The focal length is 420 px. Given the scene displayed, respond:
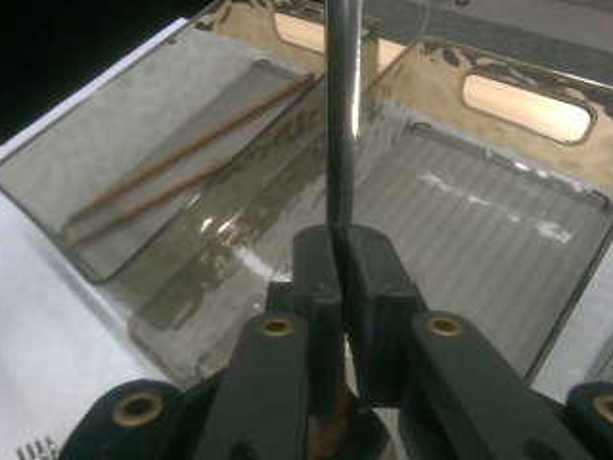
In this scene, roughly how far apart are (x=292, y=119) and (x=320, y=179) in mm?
42

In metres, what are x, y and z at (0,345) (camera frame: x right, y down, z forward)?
(-0.218, 0.083, 0.291)

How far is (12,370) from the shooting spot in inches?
11.00

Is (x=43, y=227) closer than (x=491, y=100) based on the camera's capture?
Yes

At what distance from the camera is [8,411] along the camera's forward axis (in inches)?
10.39

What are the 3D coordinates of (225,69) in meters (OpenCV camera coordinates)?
(-0.079, -0.154, 0.400)

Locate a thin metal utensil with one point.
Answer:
(338, 115)

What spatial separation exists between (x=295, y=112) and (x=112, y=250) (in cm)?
17.9

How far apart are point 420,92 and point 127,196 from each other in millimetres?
251

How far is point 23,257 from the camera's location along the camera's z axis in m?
0.333

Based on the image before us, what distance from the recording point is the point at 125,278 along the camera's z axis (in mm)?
218

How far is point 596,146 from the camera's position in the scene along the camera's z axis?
26.1 cm

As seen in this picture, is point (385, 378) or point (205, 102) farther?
point (205, 102)

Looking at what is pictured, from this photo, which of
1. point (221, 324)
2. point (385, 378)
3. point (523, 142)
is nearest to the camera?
point (385, 378)

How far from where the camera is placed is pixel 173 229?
0.757 ft

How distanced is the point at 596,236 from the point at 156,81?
34.7cm

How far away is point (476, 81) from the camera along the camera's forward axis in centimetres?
28.2

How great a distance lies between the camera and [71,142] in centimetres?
31.8
